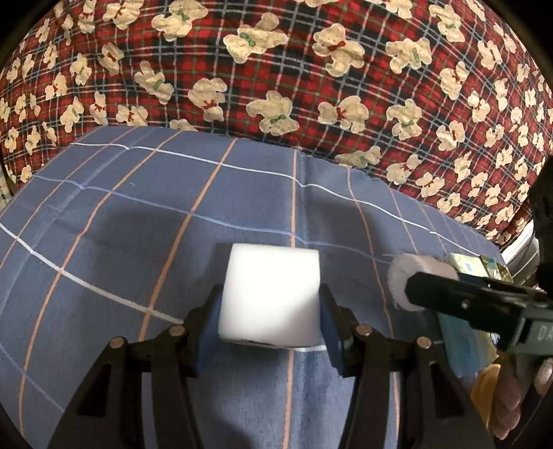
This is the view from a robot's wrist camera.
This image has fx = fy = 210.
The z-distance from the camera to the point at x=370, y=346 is 2.6in.
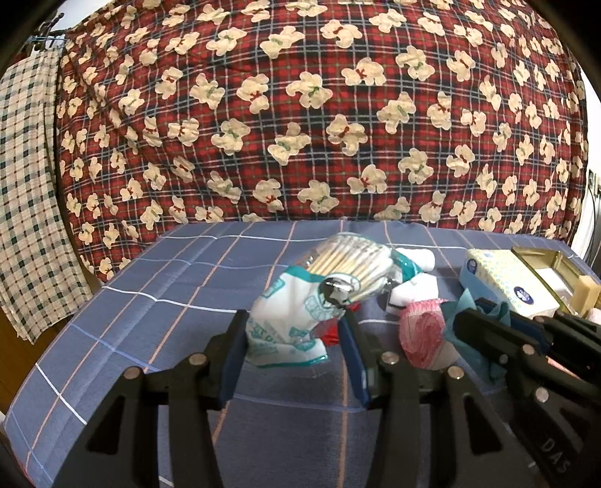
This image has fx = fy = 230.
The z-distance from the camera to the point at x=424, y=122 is 12.4in.
